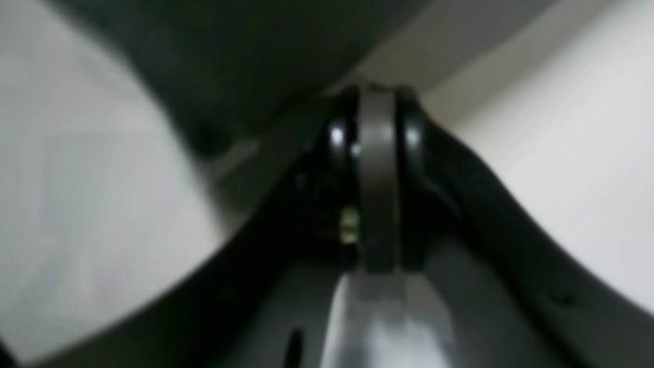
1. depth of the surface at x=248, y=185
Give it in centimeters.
13.0 centimeters
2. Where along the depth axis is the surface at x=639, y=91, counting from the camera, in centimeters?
9.8 centimeters
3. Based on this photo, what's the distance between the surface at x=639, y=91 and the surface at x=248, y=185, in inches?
4.2 inches
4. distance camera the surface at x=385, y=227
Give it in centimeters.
9.4 centimeters
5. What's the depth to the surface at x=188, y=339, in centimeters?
5.4 centimeters
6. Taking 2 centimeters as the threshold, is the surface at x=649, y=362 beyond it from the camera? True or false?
true
